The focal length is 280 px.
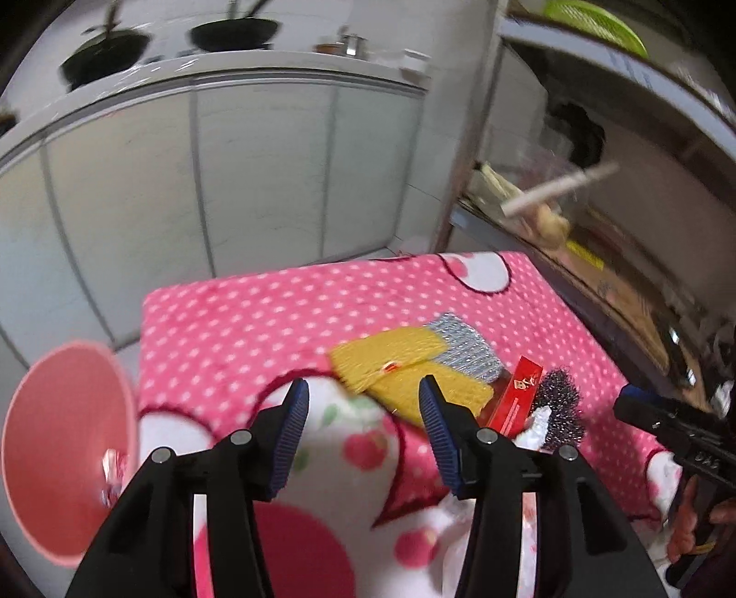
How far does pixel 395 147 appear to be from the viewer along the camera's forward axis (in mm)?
887

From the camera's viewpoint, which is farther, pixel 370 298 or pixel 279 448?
pixel 370 298

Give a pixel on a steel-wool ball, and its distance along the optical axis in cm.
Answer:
(559, 405), 18.6 cm

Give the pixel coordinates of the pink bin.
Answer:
(65, 451)

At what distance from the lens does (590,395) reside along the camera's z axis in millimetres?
233

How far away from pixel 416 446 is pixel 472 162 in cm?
46.5

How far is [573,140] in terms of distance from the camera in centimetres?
40.3

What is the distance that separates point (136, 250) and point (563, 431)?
869 mm

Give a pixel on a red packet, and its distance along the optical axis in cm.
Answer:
(515, 400), 17.8 cm

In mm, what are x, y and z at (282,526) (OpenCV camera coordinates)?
(-51, 129, 131)

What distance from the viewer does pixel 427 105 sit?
80.1 centimetres

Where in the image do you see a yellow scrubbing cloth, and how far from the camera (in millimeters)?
(405, 368), 198 millimeters

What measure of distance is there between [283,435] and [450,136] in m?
1.019

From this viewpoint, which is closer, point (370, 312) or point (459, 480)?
point (459, 480)

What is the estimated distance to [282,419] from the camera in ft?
0.288

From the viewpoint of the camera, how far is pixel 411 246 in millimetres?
1166

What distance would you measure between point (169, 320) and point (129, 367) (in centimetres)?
68.9

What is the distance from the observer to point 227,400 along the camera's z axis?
7.29 inches

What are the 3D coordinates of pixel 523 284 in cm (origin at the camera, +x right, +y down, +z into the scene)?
(22.2, -4.0, 35.5)

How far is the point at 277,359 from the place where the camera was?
219 millimetres

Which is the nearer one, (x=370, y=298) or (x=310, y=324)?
(x=310, y=324)
